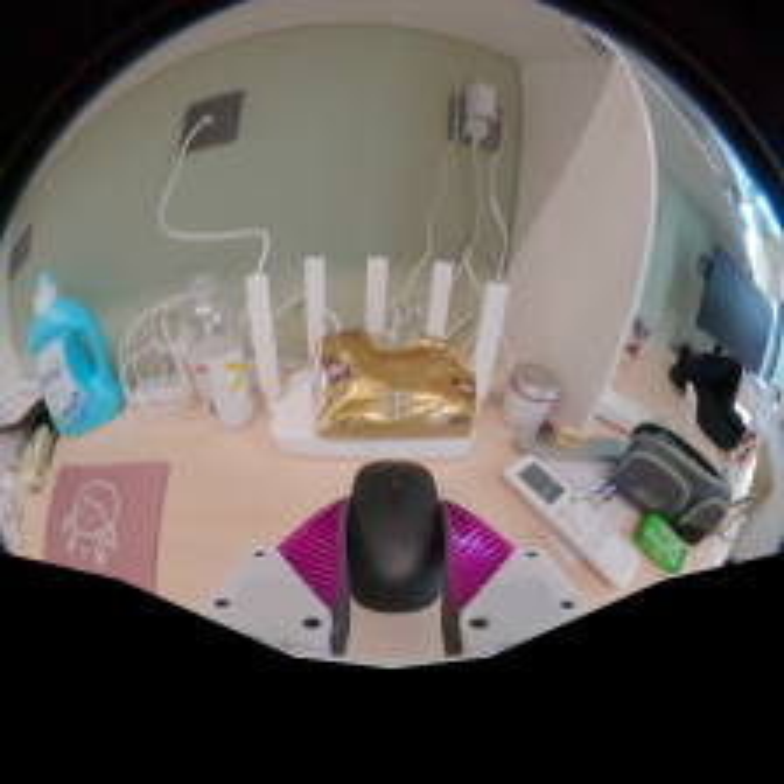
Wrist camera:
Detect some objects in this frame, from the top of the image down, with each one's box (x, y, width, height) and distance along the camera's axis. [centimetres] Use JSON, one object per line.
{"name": "white wifi router", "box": [248, 256, 260, 202], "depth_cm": 32.4}
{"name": "clear plastic bottle", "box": [182, 273, 74, 157], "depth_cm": 28.8}
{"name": "gold foil package", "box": [315, 329, 161, 109], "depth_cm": 29.5}
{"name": "white jar", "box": [500, 364, 60, 74], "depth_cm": 34.1}
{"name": "white power adapter", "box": [130, 378, 62, 32], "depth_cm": 35.1}
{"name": "white remote control", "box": [504, 455, 136, 133], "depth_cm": 26.6}

